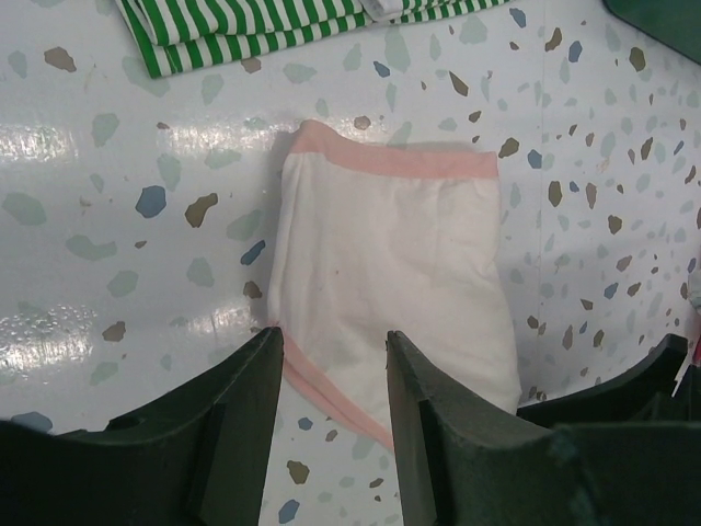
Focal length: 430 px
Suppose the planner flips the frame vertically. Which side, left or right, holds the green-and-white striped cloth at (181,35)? Left.
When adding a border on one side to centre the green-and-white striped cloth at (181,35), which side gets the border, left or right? Left.
